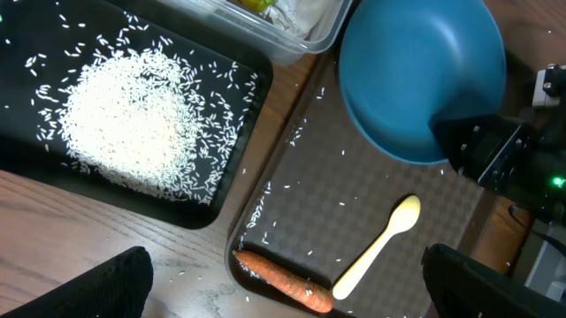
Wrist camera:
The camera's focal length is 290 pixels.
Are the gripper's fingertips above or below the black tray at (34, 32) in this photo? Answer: below
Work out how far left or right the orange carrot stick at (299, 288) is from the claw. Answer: right by 1.7 centimeters
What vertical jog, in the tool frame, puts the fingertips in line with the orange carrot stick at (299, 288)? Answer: down by 20.2 centimeters
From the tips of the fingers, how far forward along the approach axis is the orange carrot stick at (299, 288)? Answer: 15.6 centimeters
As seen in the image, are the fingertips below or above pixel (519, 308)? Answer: above
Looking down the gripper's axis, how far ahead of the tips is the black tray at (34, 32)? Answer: 22.6 centimeters
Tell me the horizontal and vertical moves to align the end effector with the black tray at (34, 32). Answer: left by 23.9 centimeters, then up by 6.2 centimeters
